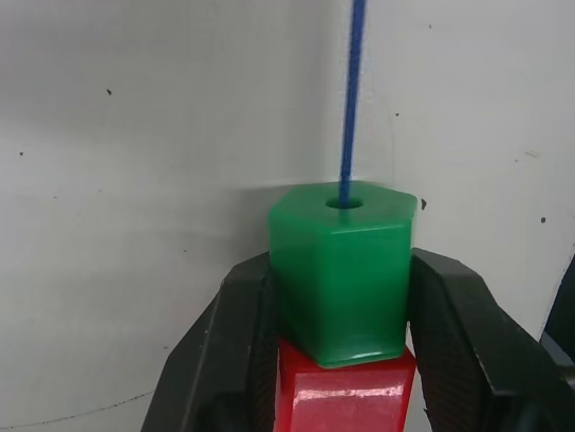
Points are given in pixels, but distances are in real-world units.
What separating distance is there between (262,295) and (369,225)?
23 mm

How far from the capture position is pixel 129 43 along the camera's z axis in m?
0.088

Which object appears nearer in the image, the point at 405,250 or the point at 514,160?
the point at 405,250

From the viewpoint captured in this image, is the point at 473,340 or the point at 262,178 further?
the point at 262,178

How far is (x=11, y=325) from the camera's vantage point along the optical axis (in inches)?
4.27

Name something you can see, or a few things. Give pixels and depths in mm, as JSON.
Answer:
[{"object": "green hexagonal plastic block", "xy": [341, 269], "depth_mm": 78}, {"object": "red square block", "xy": [341, 411], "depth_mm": 88}]

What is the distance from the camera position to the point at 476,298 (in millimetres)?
71

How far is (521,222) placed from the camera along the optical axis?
0.376ft

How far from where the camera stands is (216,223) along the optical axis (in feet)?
0.340

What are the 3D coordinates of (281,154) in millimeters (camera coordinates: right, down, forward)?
(-1, -15, 100)

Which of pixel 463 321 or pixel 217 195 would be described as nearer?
pixel 463 321

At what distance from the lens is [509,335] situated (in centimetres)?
6.3

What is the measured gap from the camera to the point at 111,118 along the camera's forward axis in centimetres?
9.2

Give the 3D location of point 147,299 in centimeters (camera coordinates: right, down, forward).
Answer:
(-3.6, 2.2, 10.9)

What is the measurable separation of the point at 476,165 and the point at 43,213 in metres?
0.107

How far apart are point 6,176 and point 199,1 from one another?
0.057 metres

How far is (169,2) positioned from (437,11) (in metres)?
0.059

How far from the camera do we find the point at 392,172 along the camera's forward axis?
105mm
